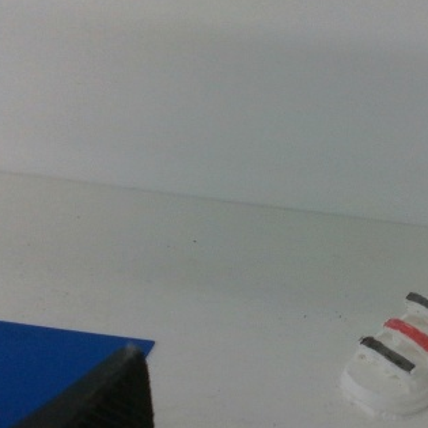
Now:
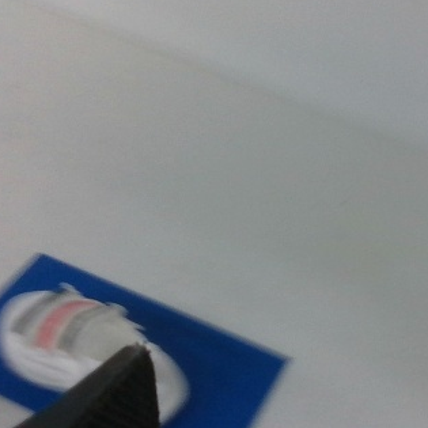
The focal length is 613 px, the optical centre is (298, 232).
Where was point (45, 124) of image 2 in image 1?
out of view
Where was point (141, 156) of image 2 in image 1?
out of view
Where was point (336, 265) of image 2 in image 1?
[193, 274]
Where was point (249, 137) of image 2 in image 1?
[100, 206]
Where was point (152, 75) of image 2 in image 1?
[2, 177]
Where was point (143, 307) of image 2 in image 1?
[0, 324]
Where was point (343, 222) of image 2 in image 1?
[196, 247]
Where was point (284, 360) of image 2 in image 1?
[150, 340]
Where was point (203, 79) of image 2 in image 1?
[52, 174]
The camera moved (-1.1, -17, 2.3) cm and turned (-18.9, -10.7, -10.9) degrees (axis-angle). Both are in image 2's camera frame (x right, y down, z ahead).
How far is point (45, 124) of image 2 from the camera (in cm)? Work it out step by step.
In image 1: out of view, so can't triangulate
Estimated depth ≈ 56.4 cm
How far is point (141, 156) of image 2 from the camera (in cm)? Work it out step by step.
In image 1: out of view, so can't triangulate
Estimated depth ≈ 54.9 cm
